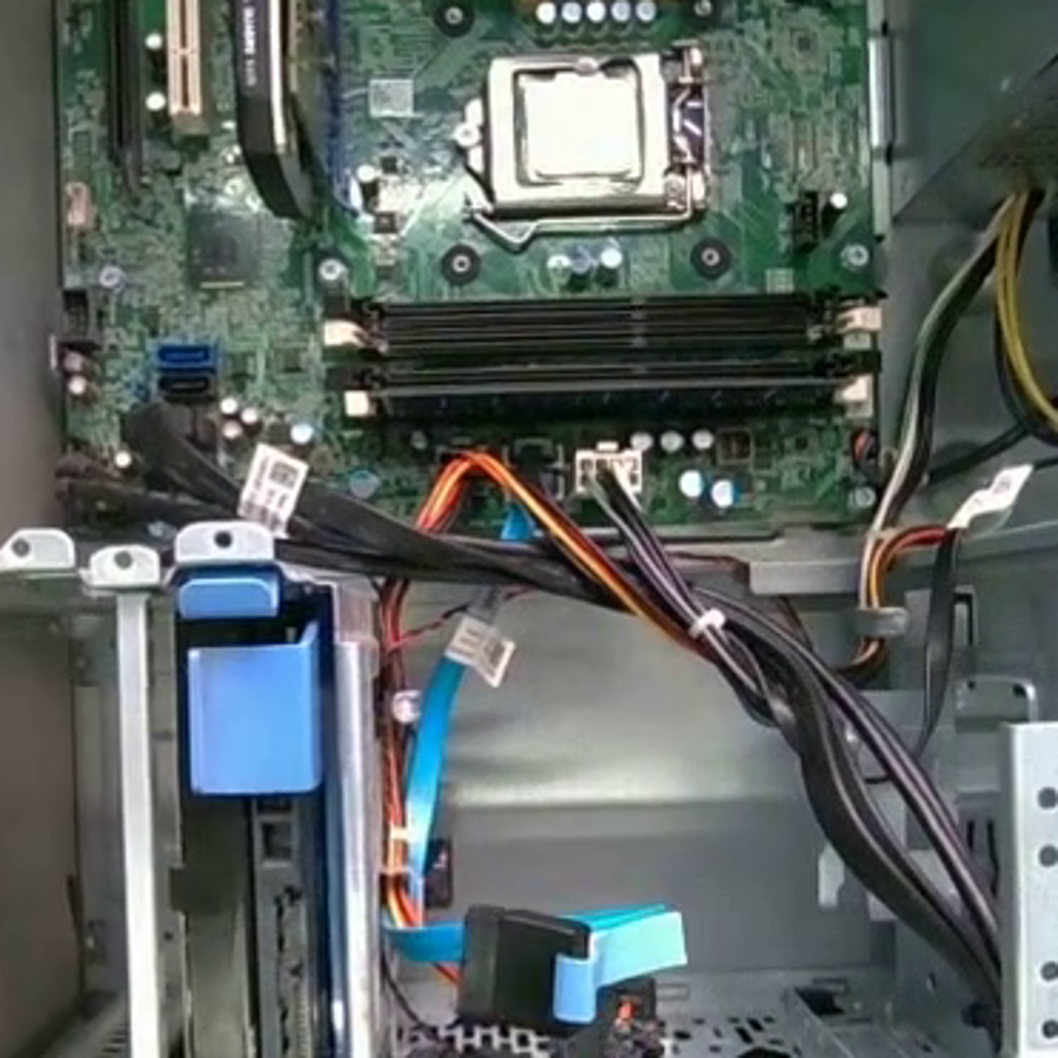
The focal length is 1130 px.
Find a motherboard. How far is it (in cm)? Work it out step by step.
Pixel: (406, 212)
Edge pixels: (64, 243), (876, 243)
Size in the image = 876 - 64 = 812 px
Real size ≈ 24.5 cm
Distance = focal length · real size / size in the image = 1130 · 24.5 / 812 = 34.1 cm
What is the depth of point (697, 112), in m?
0.337
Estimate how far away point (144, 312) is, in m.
0.338
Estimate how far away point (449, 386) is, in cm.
33.1
